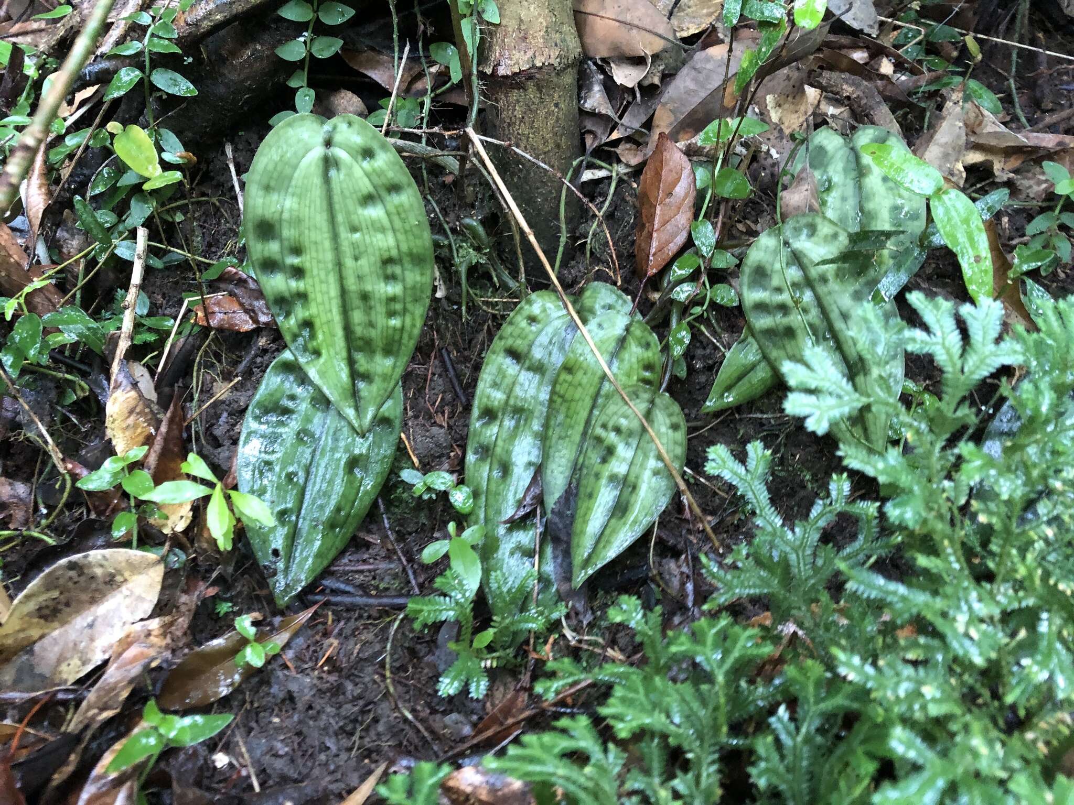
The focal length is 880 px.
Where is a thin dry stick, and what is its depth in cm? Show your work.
Location: (589, 338)
Edge pixels: (466, 129), (721, 551)
Apparent size = sqrt((721 - 466)^2 + (551 - 129)^2) = 493 px
True size: about 21.3 cm
Depth = focal length * true size / apparent size = 880 * 21.3 / 493 = 38.0 cm
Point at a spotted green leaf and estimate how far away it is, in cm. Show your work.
Location: (518, 424)
Edge pixels: (495, 611), (550, 292)
Apparent size = sqrt((550 - 495)^2 + (611 - 292)^2) = 324 px
True size: about 14.0 cm
Depth = focal length * true size / apparent size = 880 * 14.0 / 324 = 38.0 cm
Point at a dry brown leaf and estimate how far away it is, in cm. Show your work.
Location: (219, 665)
Edge pixels: (159, 704), (318, 606)
Apparent size = sqrt((318 - 159)^2 + (704 - 606)^2) = 187 px
True size: about 7.3 cm
Depth = focal length * true size / apparent size = 880 * 7.3 / 187 = 34.4 cm
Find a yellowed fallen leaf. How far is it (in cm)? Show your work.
Location: (128, 413)
Edge pixels: (120, 361), (133, 446)
Apparent size = sqrt((133 - 120)^2 + (446 - 361)^2) = 86 px
True size: about 3.8 cm
Depth = focal length * true size / apparent size = 880 * 3.8 / 86 = 38.9 cm
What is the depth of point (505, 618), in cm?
34.1
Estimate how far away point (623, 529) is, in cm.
35.6
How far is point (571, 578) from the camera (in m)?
0.357
